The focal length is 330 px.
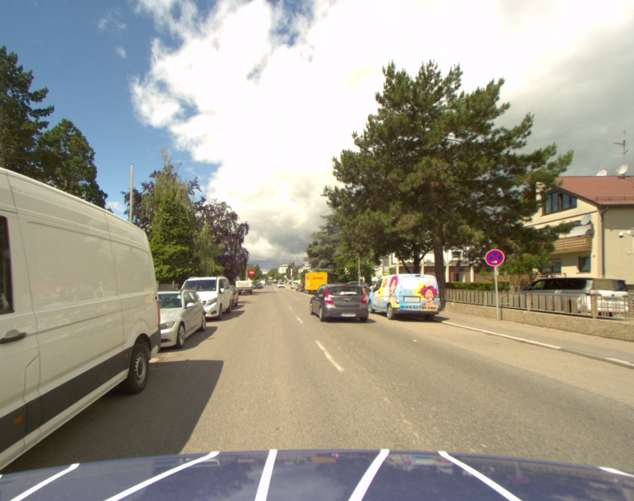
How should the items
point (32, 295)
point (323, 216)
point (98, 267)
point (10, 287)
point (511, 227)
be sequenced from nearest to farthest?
1. point (10, 287)
2. point (32, 295)
3. point (98, 267)
4. point (511, 227)
5. point (323, 216)

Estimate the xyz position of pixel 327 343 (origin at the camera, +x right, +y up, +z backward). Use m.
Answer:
(0.20, -2.45, -8.52)

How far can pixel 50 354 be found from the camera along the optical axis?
246 centimetres

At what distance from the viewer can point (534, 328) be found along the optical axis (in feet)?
37.9

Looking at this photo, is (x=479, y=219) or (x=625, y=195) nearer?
(x=479, y=219)

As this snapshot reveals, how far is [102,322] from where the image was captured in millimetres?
3396

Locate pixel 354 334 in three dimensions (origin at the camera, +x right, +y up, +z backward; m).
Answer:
(1.06, -2.60, -10.13)

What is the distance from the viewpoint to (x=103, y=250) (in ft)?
12.3

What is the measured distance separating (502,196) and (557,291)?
5546mm

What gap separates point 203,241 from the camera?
23317 mm

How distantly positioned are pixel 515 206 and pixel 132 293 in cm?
1844

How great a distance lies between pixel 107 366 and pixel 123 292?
1.00 metres

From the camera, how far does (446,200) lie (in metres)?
20.5

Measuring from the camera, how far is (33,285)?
2.43 meters

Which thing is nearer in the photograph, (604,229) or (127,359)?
(127,359)

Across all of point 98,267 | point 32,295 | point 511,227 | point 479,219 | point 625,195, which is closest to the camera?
point 32,295

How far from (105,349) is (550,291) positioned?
2087cm

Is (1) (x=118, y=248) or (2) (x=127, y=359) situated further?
(1) (x=118, y=248)

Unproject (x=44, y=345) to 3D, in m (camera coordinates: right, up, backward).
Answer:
(-2.27, -0.78, -2.40)

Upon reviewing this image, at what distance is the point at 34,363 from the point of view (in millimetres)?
2270

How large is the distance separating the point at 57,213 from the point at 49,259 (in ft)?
1.81

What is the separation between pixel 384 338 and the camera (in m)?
9.55

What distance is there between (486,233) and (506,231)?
8.83ft
